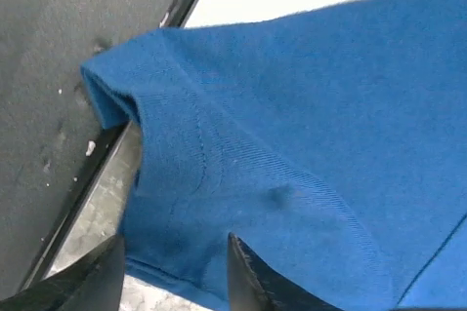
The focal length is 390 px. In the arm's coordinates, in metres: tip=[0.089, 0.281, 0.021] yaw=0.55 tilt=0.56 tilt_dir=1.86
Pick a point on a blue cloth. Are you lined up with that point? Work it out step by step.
Blue cloth: at (323, 135)
Spot straight below the gripper: (171, 237)
Error right in the picture: about 0.060 m
Error up in the picture: about 0.039 m
Picture right, in the arm's axes = (cos(yaw), sin(yaw)) = (cos(0.55), sin(0.55)) = (0.853, 0.523)
Picture up, in the arm's axes = (-sin(yaw), cos(yaw)) = (-0.523, 0.853)
Move = error right * picture right + error up * picture up = 0.060 * (0.853, 0.523) + 0.039 * (-0.523, 0.853) = (0.031, 0.065) m
Target = tip + move = (0.089, 0.281) + (0.031, 0.065) = (0.120, 0.346) m
Distance to move = sqrt(0.031^2 + 0.065^2) = 0.072 m
Lined up (within 0.02 m)? 0.072 >= 0.02, so no
